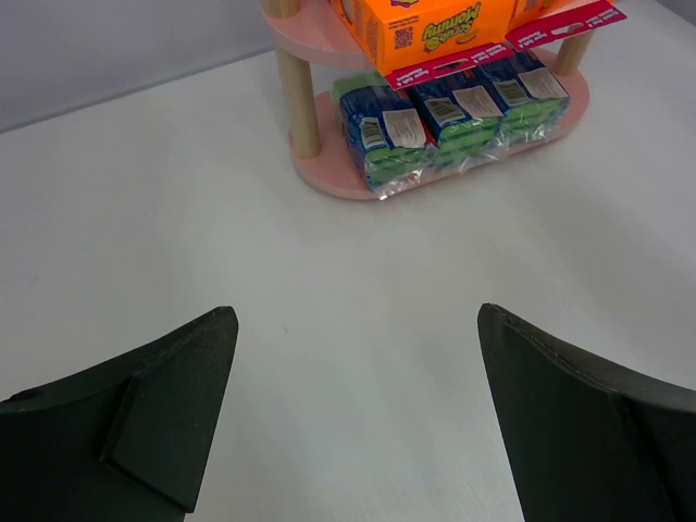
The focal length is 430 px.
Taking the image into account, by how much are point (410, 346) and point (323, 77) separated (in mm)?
404

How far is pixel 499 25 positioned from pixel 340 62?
0.12 metres

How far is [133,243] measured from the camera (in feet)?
1.55

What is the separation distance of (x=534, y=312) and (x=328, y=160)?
0.28 m

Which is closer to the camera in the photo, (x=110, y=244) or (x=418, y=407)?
(x=418, y=407)

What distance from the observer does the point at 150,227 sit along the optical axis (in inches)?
18.95

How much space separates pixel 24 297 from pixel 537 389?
519 mm

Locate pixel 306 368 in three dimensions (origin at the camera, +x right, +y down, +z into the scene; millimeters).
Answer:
(-44, 100, 398)

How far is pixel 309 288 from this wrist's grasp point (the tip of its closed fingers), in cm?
29.3

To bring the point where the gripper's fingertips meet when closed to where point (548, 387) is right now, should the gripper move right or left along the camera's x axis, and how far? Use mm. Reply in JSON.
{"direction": "right", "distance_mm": 43}

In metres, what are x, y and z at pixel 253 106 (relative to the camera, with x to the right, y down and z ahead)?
(-0.136, -0.212, 0.577)

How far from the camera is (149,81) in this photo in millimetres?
616

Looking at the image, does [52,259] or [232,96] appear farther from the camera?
[232,96]

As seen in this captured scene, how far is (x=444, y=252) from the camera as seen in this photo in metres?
0.46

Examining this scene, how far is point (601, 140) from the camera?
53.2 centimetres

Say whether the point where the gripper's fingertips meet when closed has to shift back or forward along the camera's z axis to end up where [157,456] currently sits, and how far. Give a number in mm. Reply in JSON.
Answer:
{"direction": "back", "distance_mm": 57}

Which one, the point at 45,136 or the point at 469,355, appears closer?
the point at 469,355

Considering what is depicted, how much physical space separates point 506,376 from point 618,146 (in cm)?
52.9

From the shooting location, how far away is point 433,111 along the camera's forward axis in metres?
0.43

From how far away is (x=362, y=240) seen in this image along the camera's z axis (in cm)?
46.6

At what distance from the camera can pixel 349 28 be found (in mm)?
333

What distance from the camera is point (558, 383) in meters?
0.09

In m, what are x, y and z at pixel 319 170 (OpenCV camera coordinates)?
(-0.039, -0.104, 0.484)

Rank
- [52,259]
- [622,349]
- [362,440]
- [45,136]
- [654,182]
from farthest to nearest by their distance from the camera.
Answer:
[45,136], [654,182], [52,259], [622,349], [362,440]

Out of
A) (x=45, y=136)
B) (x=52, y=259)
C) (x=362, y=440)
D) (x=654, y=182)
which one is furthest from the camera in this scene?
(x=45, y=136)

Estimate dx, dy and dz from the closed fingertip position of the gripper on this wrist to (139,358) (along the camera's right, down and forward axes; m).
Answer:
(-0.049, 0.003, -0.054)

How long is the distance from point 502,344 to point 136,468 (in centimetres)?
9.7
